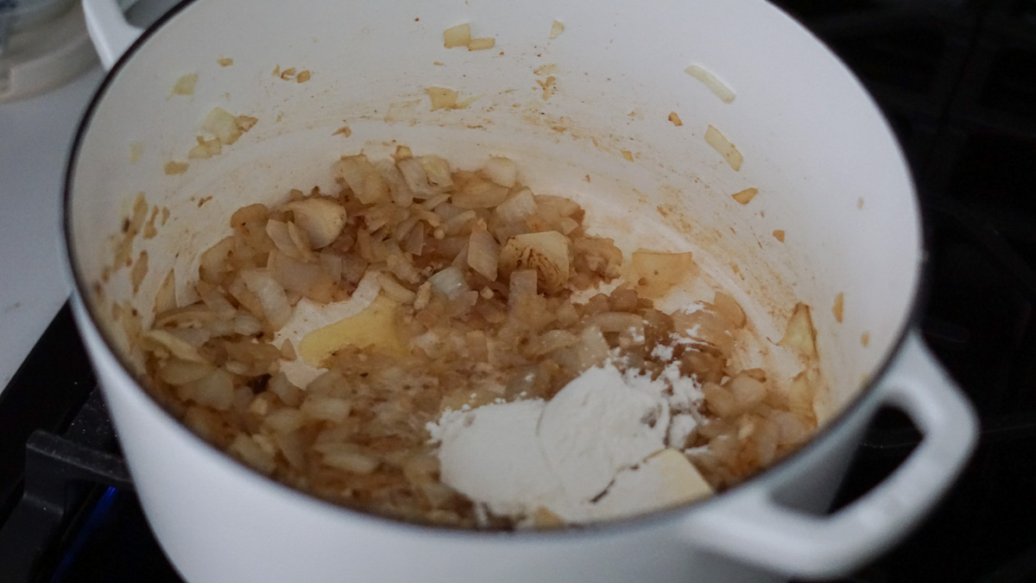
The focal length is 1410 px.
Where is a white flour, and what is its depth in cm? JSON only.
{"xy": [577, 447], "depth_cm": 44.2}
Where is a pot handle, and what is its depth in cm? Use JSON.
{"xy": [871, 510], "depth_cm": 32.9}
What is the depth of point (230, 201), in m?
0.501
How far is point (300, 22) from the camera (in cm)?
46.7
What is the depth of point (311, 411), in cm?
45.2
